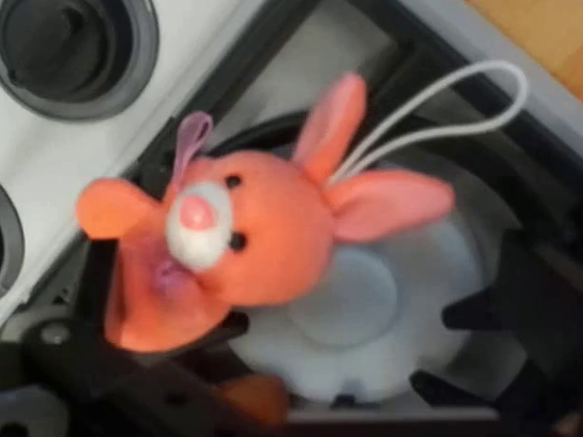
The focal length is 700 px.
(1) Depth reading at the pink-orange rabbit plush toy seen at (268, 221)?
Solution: 13.8 cm
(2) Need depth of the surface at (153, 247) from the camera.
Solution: 14.2 cm
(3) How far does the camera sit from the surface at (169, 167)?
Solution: 17.3 cm
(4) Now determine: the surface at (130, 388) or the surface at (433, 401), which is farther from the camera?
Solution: the surface at (433, 401)
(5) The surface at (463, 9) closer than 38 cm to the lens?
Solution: yes
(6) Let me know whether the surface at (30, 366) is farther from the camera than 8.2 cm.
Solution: yes
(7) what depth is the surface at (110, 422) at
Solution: 9.0 cm
